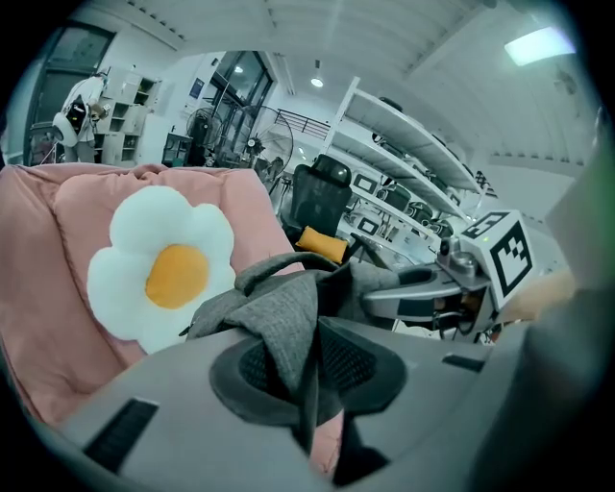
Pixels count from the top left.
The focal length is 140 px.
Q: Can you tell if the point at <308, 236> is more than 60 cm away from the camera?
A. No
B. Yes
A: B
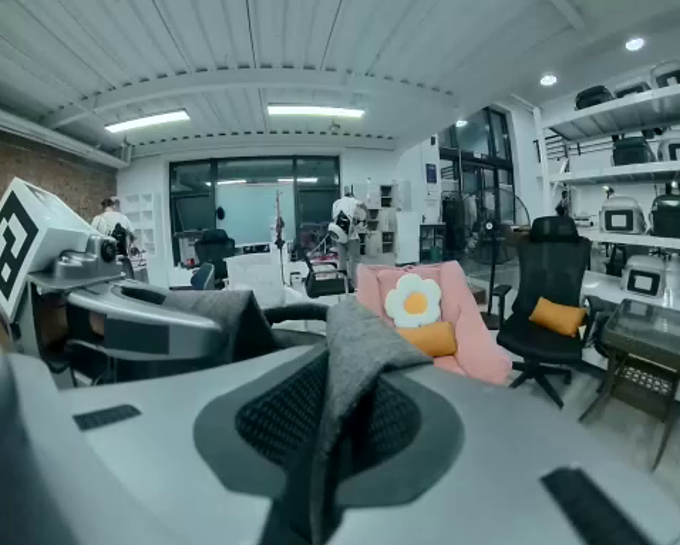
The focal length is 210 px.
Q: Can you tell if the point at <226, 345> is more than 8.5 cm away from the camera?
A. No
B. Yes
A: B
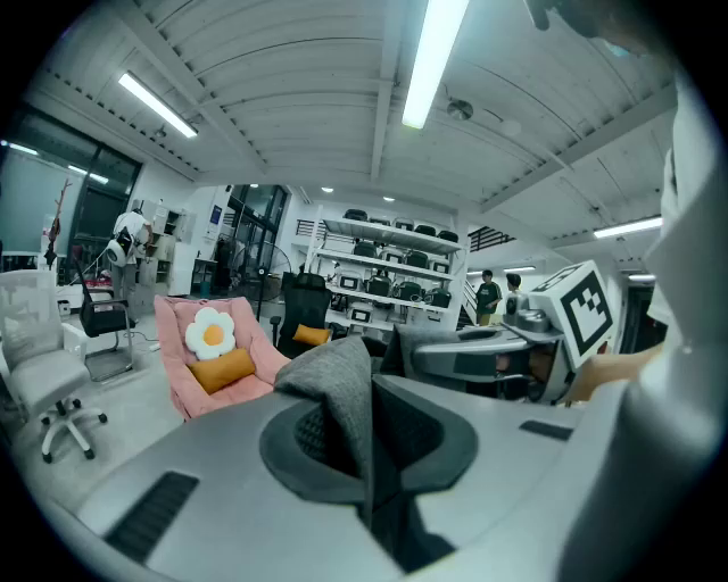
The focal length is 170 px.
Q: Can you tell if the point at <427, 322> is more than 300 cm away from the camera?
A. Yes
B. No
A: B
